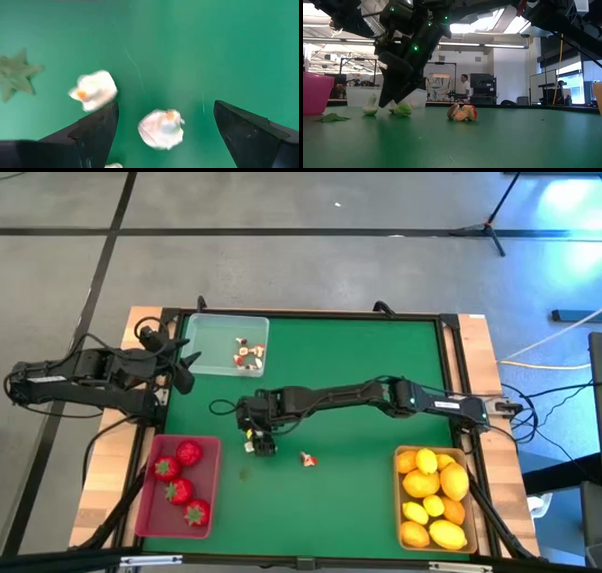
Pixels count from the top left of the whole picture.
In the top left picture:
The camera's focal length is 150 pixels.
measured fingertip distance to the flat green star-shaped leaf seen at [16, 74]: 12.6 cm
